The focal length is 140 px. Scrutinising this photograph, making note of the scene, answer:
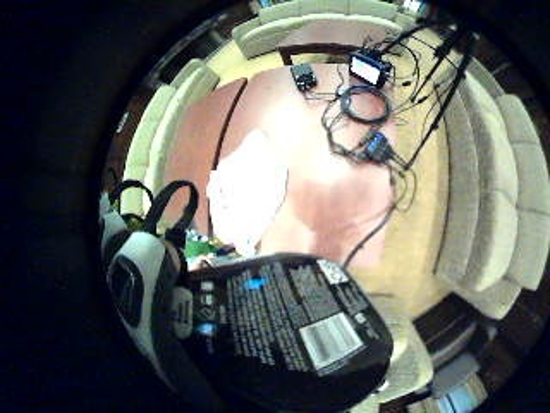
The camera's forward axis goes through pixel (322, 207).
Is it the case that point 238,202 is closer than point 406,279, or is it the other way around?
point 238,202

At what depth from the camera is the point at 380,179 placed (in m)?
0.368

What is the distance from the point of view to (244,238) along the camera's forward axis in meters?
0.400

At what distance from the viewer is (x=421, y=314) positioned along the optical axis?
0.782m

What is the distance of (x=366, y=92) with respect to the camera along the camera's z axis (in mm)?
357

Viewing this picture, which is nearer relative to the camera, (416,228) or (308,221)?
(308,221)

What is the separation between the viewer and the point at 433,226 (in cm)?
78.8

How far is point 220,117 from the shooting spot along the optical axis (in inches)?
16.00

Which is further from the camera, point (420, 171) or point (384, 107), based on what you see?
point (420, 171)

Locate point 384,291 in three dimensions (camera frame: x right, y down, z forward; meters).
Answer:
(0.440, 0.596, 0.828)

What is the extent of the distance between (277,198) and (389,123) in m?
0.416

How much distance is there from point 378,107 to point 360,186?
282 millimetres

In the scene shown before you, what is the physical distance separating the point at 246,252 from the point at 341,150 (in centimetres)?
42.4

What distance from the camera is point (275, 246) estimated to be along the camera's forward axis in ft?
1.324

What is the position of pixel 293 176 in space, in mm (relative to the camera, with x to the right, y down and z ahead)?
(-83, -90, 386)

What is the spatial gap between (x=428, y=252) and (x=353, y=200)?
86.9 cm

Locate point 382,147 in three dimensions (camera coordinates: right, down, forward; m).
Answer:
(0.164, -0.168, 0.342)

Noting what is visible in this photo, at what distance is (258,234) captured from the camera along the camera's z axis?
397 millimetres

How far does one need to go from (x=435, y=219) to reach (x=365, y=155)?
846 mm

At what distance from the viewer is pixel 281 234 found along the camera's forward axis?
1.310 feet

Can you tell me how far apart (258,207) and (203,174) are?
312 millimetres
